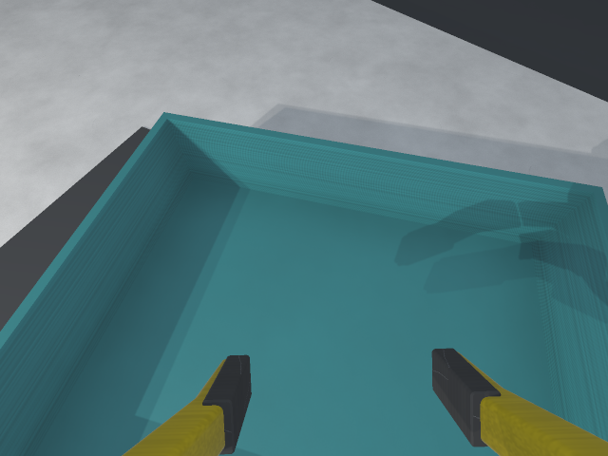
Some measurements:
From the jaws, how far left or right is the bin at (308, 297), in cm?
1.2 centimetres left.
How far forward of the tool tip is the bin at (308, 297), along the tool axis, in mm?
Approximately 98 millimetres.
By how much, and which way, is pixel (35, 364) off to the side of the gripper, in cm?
14.6 centimetres left.
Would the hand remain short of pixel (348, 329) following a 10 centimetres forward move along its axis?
No.
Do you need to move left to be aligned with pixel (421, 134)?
No.
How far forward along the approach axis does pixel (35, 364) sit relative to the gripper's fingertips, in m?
Approximately 0.040 metres.
